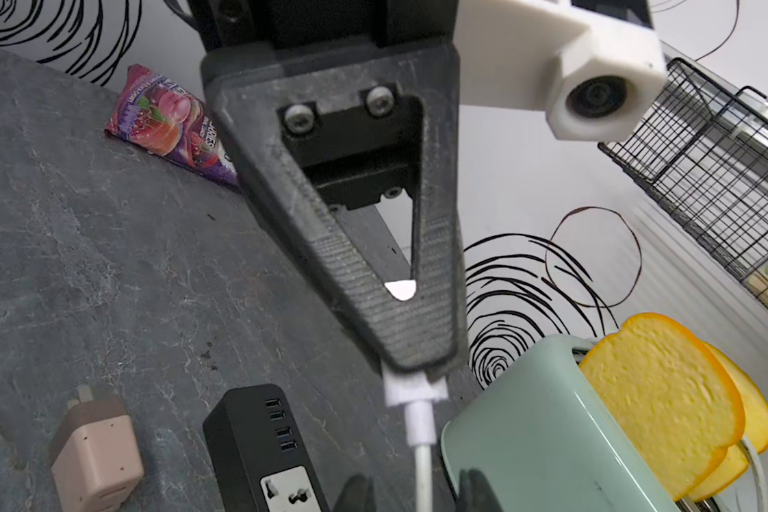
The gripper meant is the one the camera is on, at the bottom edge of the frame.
Input: how much distance between gripper fingers and the black power strip
[inches]
Output: About 9.3 inches.
Input: What is the lateral distance, with direction, from the gripper tips to the pinkish cube charger (inches)?
Output: Left by 6.3 inches.
Input: After a 9 inches push forward along its pointing axis, is the end effector still shy of the pinkish cube charger?
Output: No.
Input: Robot self-check: advance 4 inches in gripper direction; still short of the mint toaster?
Output: Yes.
Input: left or right for the mint toaster
Output: Right.
Input: up or down in the picture so the gripper points at the mint toaster
Output: Down.
